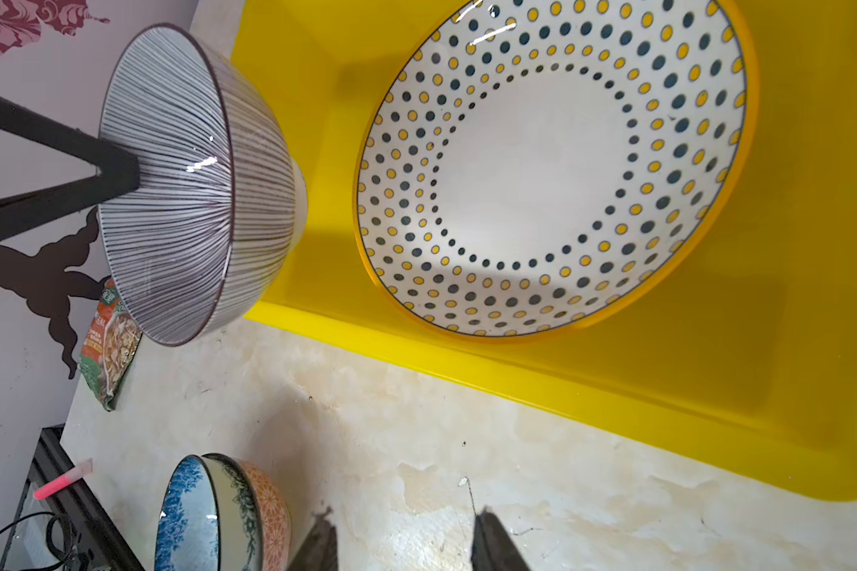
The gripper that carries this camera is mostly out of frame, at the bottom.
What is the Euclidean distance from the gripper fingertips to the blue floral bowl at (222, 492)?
22.2cm.
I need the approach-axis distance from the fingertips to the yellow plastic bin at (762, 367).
9.4cm.
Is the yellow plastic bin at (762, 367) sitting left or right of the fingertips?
Right.
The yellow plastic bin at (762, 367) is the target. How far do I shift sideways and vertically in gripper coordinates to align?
Right 16.6cm / down 2.5cm.
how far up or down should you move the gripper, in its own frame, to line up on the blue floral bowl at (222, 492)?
Down 14.0cm.
